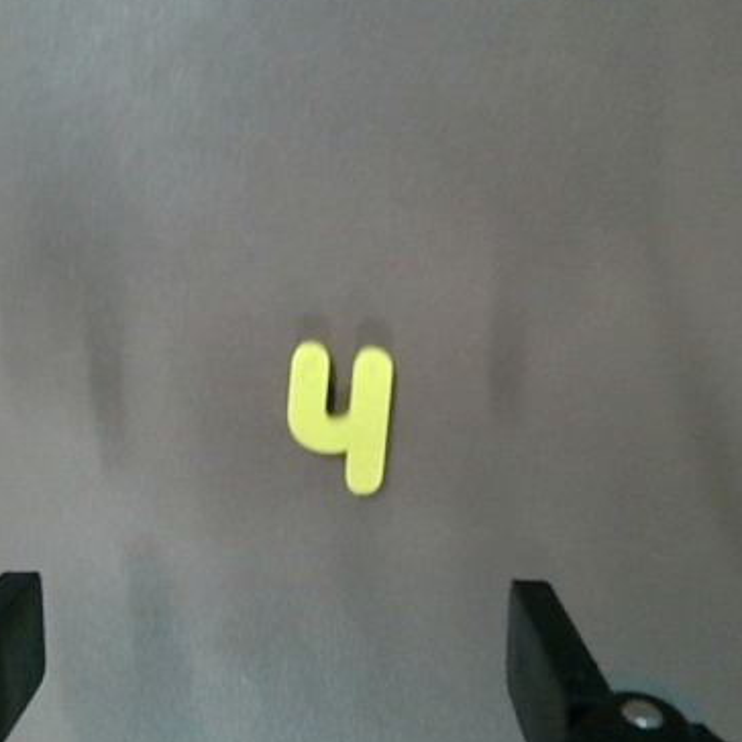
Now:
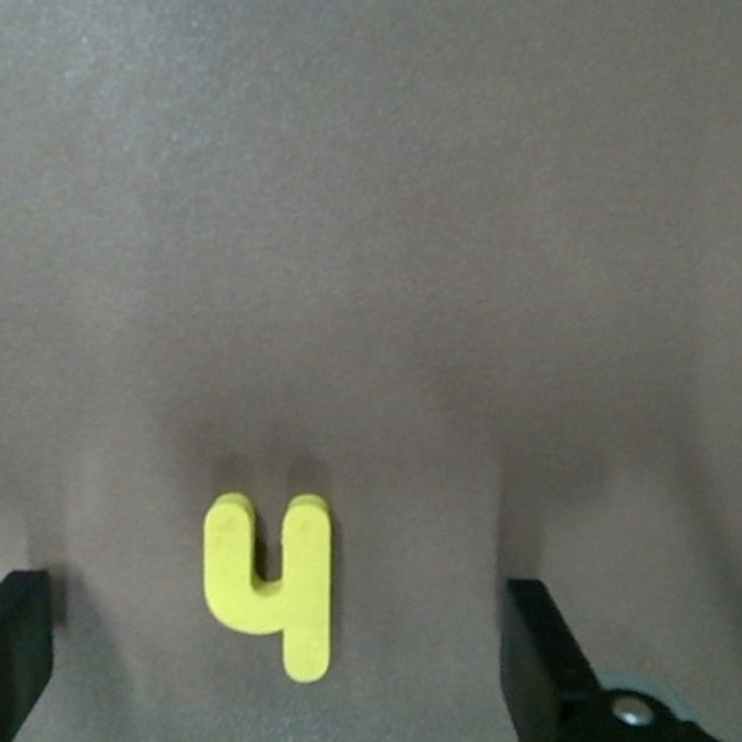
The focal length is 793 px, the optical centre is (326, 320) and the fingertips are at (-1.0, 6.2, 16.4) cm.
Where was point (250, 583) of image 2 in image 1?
[324, 411]
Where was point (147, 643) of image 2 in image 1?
[232, 458]
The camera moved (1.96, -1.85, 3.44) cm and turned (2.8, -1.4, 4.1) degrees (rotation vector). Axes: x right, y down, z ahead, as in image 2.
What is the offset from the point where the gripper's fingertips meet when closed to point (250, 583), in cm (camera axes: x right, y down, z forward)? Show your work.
In image 1: (324, 411)
Lens distortion: small
Without the rotation = (324, 411) rotated by (-2.8, 1.4, -4.1) degrees = (351, 450)
Shift in y = 450 - 583 = -133 px
Pixels from centre = 450 - 320 = 130 px
Depth = (focal length * move down - pixels from centre * move ahead) / shift = (793 * (-1.85) - 130 * 3.44) / (-133) = (-1467.05 - 447.2) / (-133) = -1914.25 / (-133) = 14.4 cm
Right of the camera = (x - centre x) * depth / focal length = (250 - 326) * 14.4 / 793 = -1.4 cm
Down from the camera = (y - centre y) * depth / focal length = (583 - 320) * 14.4 / 793 = 4.8 cm
From the fingertips = (right, down, depth) - fingertips = (-1.4, 4.8, 14.4) - (-1.0, 6.2, 16.4) = (-0.4, -1.4, -2.0) cm
Between the fingers? maybe
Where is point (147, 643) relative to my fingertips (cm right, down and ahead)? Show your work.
In image 1: (232, 458)
Lens distortion: small
Without the rotation = (232, 458) rotated by (-2.8, 1.4, -4.1) degrees = (262, 504)
Shift in y = 504 - 643 = -139 px
Pixels from centre = 504 - 320 = 184 px
Depth = (focal length * move down - pixels from centre * move ahead) / shift = (793 * (-1.85) - 184 * 3.44) / (-139) = (-1467.05 - 632.96) / (-139) = -2100.01 / (-139) = 15.1 cm
Right of the camera = (x - centre x) * depth / focal length = (147 - 326) * 15.1 / 793 = -3.4 cm
Down from the camera = (y - centre y) * depth / focal length = (643 - 320) * 15.1 / 793 = 6.2 cm
From the fingertips = (right, down, depth) - fingertips = (-3.4, 6.2, 15.1) - (-1.0, 6.2, 16.4) = (-2.4, 0.0, -1.3) cm
Between the fingers? maybe
